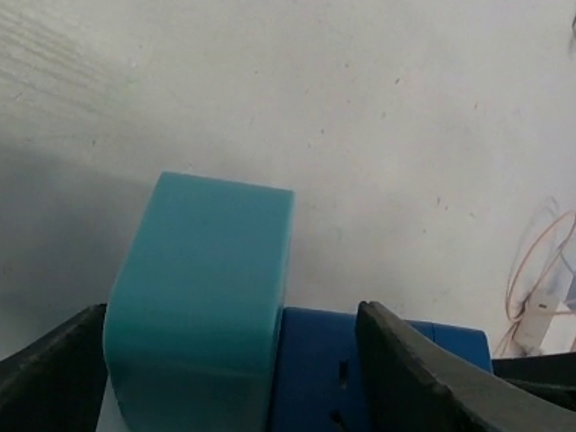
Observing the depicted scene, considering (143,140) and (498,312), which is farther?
(498,312)

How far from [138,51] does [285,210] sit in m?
0.08

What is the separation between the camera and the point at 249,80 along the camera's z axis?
20.5 centimetres

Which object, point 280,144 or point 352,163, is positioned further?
point 352,163

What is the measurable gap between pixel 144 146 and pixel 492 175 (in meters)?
0.30

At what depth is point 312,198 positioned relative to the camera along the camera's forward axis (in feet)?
0.83

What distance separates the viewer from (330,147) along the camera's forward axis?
25.4 centimetres

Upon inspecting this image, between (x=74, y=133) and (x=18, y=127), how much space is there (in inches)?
0.64

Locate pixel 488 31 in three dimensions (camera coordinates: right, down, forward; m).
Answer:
(0.120, -0.111, 0.344)

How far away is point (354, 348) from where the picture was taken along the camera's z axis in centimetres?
14.6

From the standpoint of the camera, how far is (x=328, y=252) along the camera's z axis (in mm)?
274

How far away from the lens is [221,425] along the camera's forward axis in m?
0.12

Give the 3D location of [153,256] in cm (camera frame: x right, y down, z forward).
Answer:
(-2.6, 0.8, 11.0)

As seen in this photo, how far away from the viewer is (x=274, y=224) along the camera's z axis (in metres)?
0.12

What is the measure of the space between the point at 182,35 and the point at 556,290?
1.973ft

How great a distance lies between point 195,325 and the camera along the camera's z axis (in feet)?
0.34

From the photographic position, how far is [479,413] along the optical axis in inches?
3.07

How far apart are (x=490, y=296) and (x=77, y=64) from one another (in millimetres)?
419

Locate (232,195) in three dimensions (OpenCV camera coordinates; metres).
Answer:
(-0.012, -0.005, 0.125)

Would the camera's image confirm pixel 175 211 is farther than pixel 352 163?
No

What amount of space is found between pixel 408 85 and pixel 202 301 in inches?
8.53

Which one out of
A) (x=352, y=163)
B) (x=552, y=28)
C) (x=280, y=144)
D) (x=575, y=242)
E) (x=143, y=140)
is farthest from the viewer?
(x=575, y=242)

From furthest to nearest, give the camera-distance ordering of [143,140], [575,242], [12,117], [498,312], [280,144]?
[575,242] → [498,312] → [280,144] → [143,140] → [12,117]
